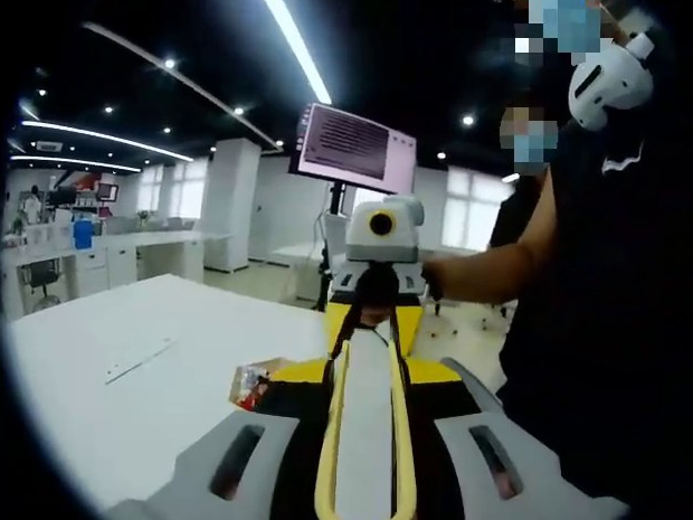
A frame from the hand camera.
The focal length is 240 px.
What is the depth value of the point at <322, 62>? (Unit: metres) Leave out the unit. Answer: 2.02
What is the depth value of the point at <475, 128>? (Unit: metres) Leave out the unit. Answer: 2.94
What is the depth value of the point at <487, 378>? (Unit: metres) Leave out the unit. Answer: 1.56
What is the depth value of the point at <475, 110>? (Unit: metres) Leave out the unit. Answer: 2.47
What is the depth value of the point at <177, 178>? (Unit: metres) Leave out the unit. Answer: 4.71
What is the depth value of the point at <505, 157>? (Unit: metres) Leave out the unit. Answer: 3.52
Guess how far the point at <286, 102> is from the lens. (Unit: metres) Leave out the unit. Answer: 2.94
